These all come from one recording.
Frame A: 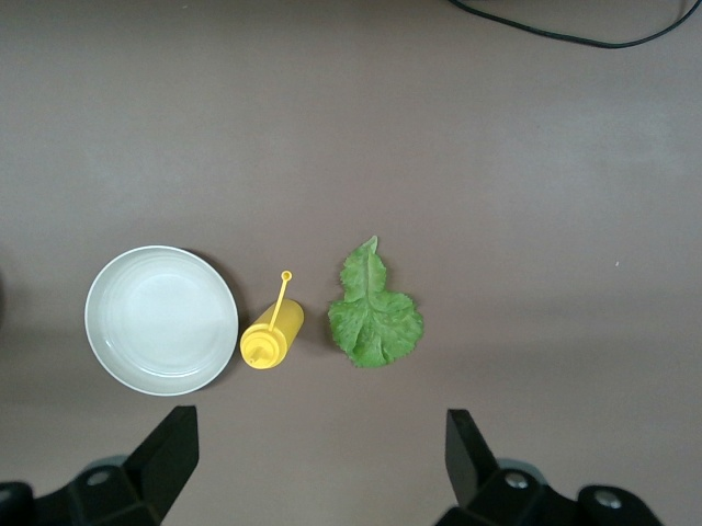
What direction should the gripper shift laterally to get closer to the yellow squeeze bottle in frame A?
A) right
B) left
B
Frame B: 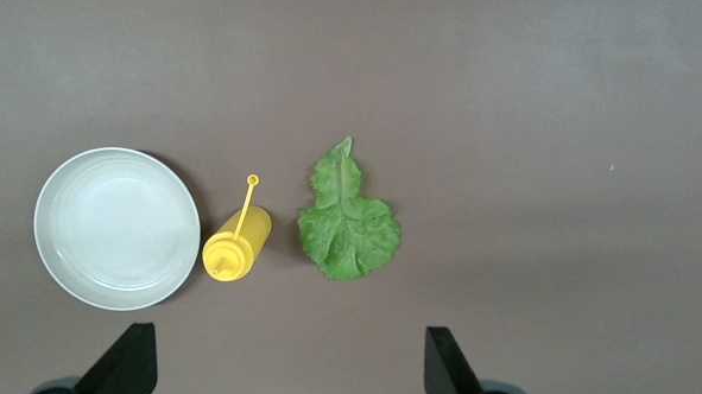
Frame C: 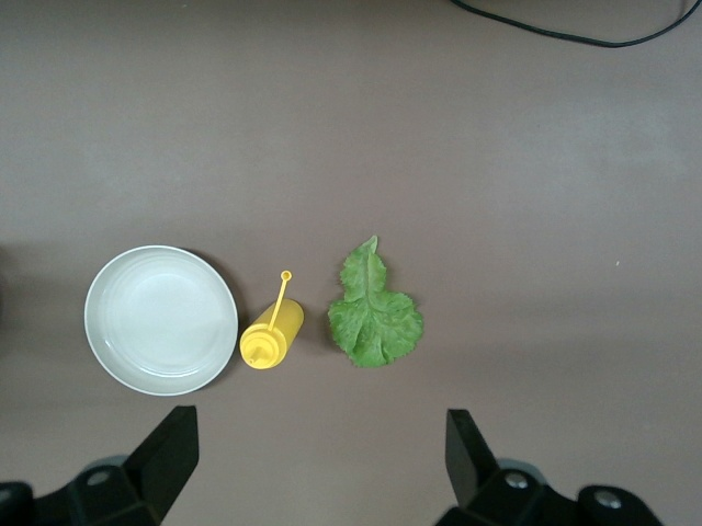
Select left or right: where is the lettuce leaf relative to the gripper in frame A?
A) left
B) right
B
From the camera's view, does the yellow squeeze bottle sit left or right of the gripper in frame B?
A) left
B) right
A
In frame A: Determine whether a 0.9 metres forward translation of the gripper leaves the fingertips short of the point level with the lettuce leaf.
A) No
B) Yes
A
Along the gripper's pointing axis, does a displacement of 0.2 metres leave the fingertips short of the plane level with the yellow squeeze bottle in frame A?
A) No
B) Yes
B
